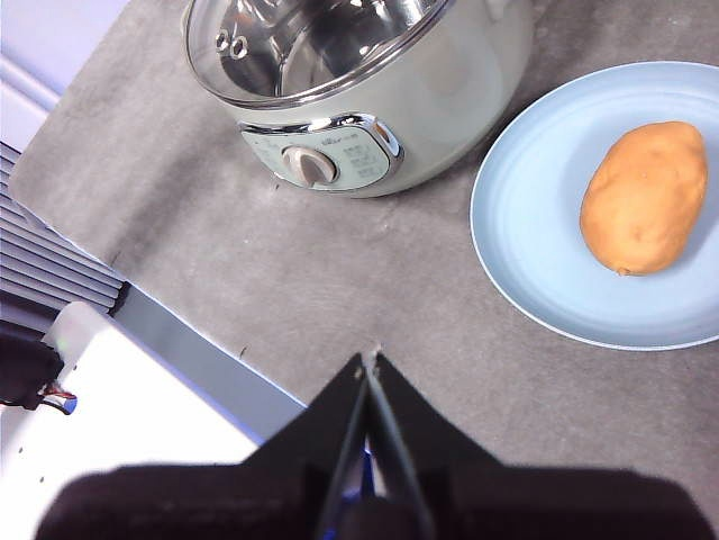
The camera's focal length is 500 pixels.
What is the length of the potato at its widest or tallest, whichever is longer? A rough figure will do. Reply in plain English.
The physical length of the potato comes to roughly 9 cm.

Order the plate and the potato by distance to the camera: which is closest? Reply in plain English.
Comparing the plate with the potato, the nearer to the camera is the potato.

Estimate the distance that separates the steamer at [449, 101] and the plate at [528, 249]. A rough figure will do. Reply in plain English.
As the crow flies, the steamer to the plate is 11 cm.

How far does the camera sit from the steamer? A rough figure will do. Reply in plain English.
From the lens, the steamer is about 33 cm away.

